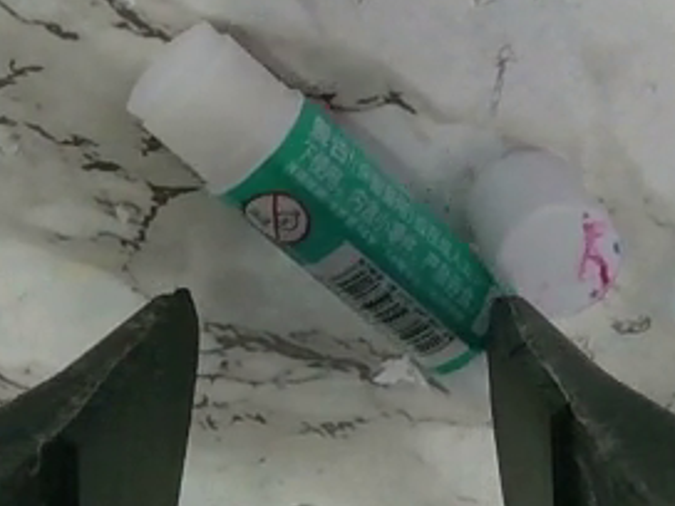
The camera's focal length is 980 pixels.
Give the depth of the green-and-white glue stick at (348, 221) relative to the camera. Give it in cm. 14.0 cm or so.
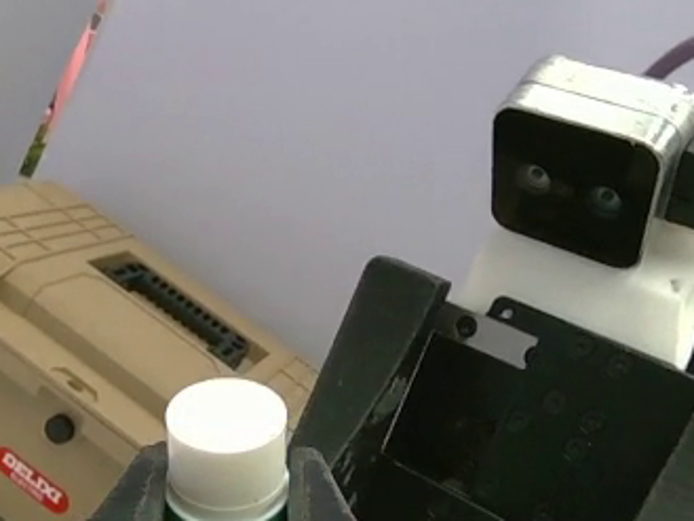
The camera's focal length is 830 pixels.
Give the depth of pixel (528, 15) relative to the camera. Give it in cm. 75.8 cm or so.
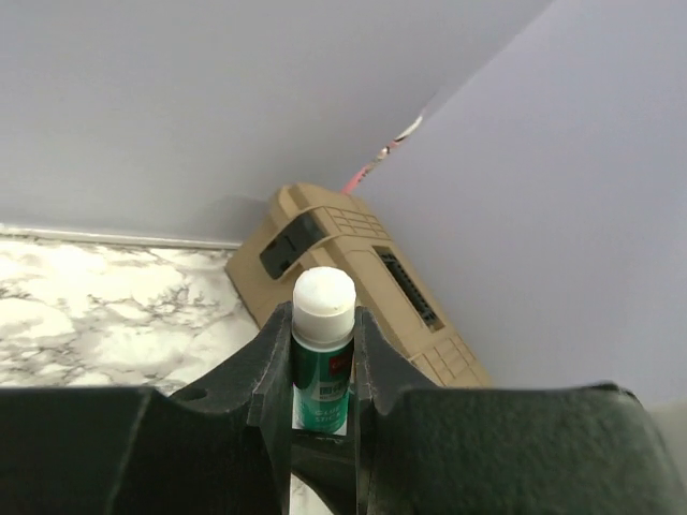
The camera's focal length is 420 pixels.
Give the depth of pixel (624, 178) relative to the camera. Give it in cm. 65.7 cm or so.
